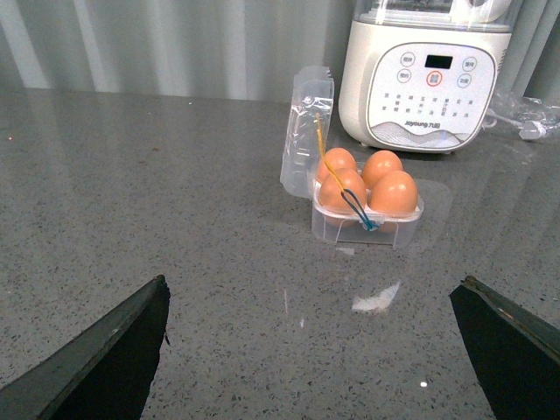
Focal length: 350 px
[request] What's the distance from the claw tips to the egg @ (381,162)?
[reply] 262 mm
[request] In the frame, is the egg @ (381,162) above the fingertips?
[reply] yes
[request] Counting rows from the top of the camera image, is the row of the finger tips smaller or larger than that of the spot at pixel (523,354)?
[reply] smaller
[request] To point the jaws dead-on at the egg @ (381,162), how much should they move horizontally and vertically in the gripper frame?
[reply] 90 mm right, then 54 mm down
